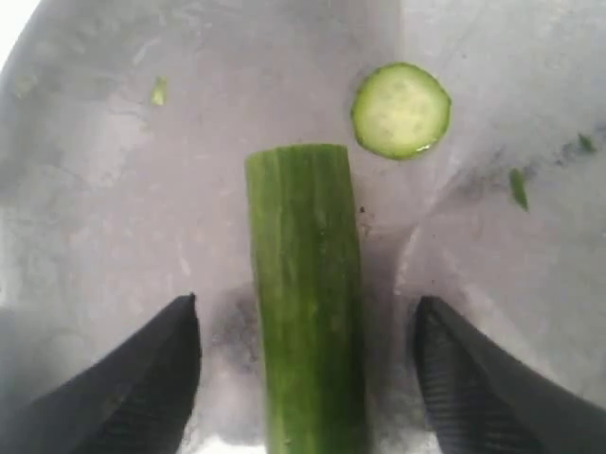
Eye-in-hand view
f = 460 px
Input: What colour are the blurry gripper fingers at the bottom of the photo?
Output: The gripper fingers are dark grey or black.
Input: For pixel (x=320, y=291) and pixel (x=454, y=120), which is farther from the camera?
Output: pixel (x=454, y=120)
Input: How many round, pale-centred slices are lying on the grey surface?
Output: There is one round slice.
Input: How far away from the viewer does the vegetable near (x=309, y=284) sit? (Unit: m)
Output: 0.108 m
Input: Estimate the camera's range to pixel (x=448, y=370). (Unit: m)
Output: 0.106 m
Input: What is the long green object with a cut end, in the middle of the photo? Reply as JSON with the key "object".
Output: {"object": "cucumber"}
